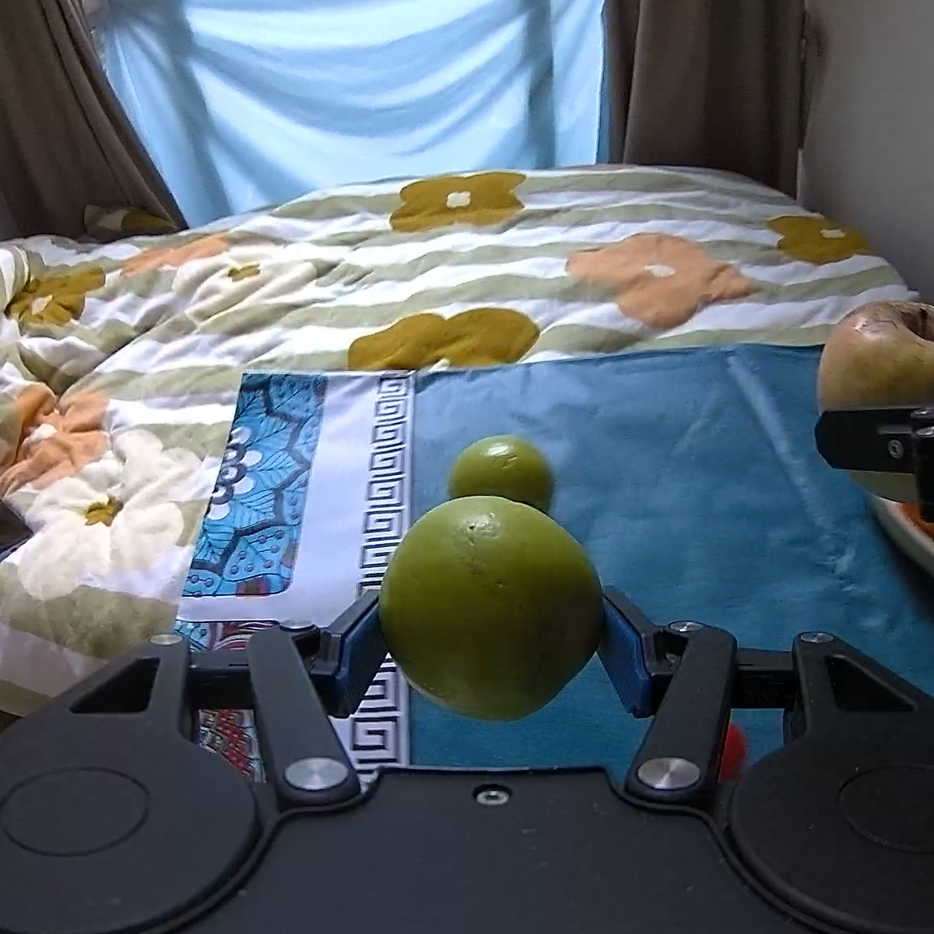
Question: For my lab report, what is the width of the green apple?
Answer: About 4.8 cm.

Question: How much distance separates the camera from the green apple?
Answer: About 11.6 cm.

